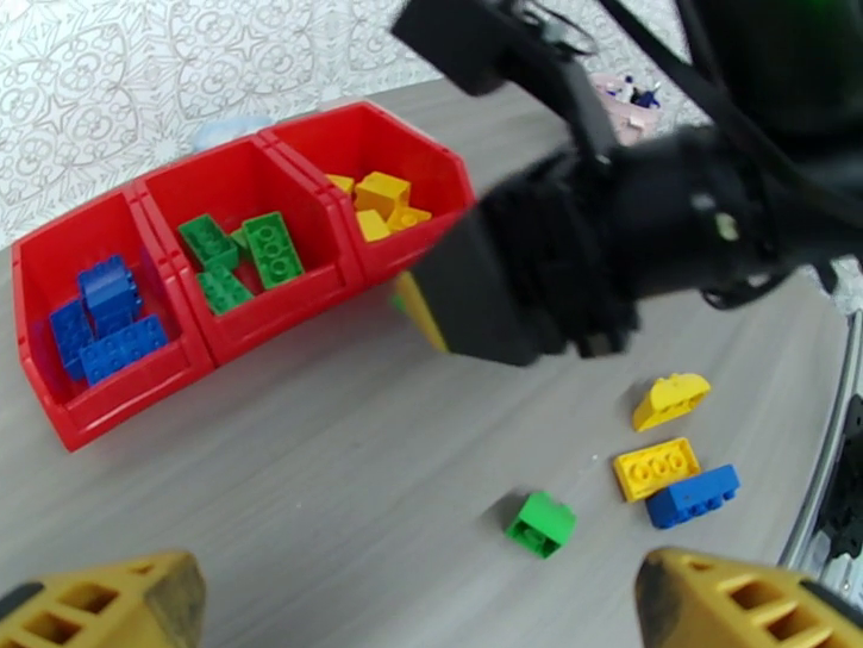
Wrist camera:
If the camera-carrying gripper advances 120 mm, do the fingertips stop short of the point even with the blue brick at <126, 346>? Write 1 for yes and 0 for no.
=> 1
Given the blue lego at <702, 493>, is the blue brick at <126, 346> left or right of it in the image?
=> left
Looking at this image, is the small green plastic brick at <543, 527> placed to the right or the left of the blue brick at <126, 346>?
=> right
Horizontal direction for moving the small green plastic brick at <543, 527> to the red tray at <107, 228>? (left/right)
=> left
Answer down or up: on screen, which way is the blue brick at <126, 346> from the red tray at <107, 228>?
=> down
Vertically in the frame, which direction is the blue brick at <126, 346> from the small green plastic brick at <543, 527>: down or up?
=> up
